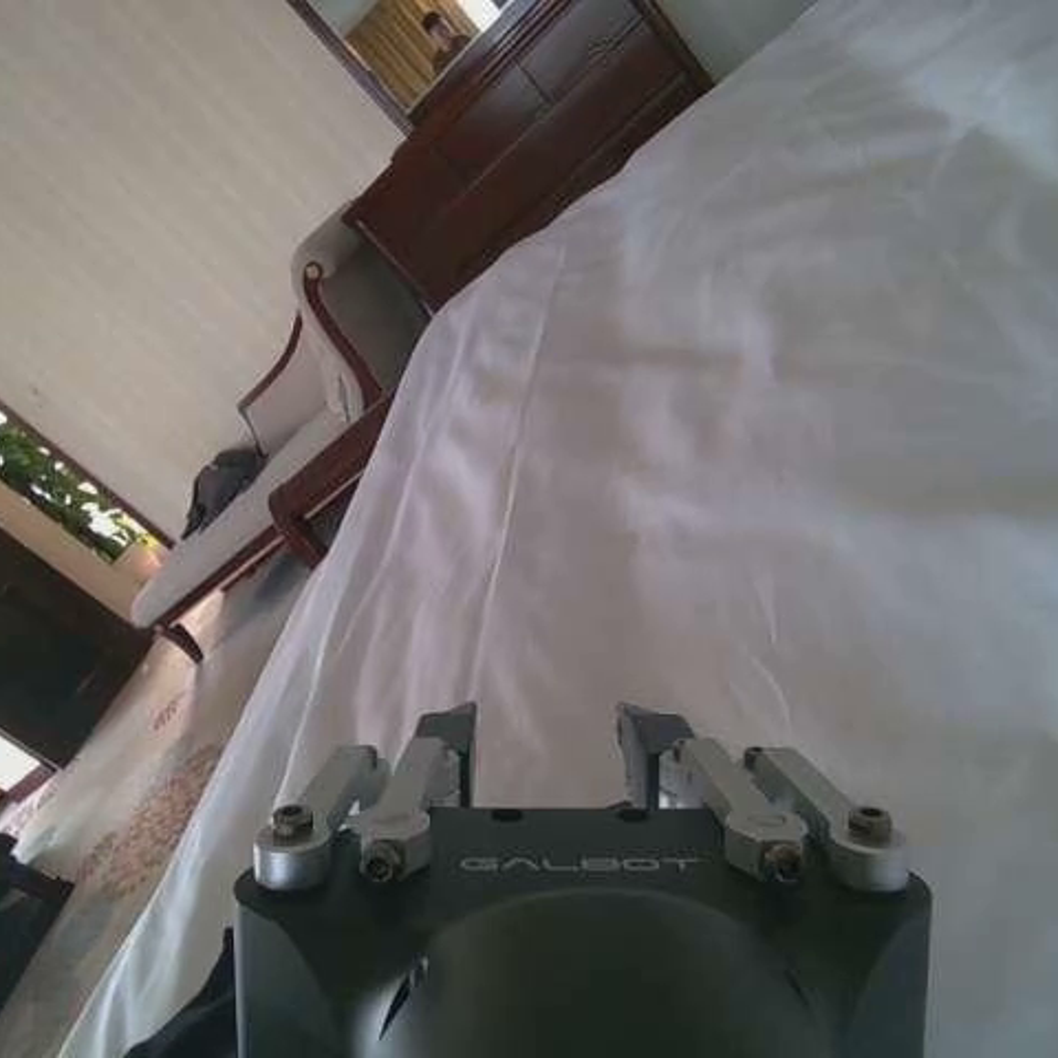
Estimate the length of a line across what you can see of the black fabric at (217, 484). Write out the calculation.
True span ≈ 41.9 cm
Edge pixels: (188, 514), (254, 448)
Apparent span = sqrt((254 - 188)^2 + (514 - 448)^2) = 93 px
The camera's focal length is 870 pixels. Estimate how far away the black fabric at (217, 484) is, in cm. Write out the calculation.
Distance from the camera = focal length * true span / apparent span = 870 * 41.9 / 93 = 392.0 cm
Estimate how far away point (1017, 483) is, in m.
0.32
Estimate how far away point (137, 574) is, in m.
5.16
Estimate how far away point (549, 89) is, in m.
2.58
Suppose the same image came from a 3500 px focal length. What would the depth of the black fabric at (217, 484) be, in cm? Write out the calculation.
Distance from the camera = focal length * true span / apparent span = 3500 * 41.9 / 93 = 1576.9 cm
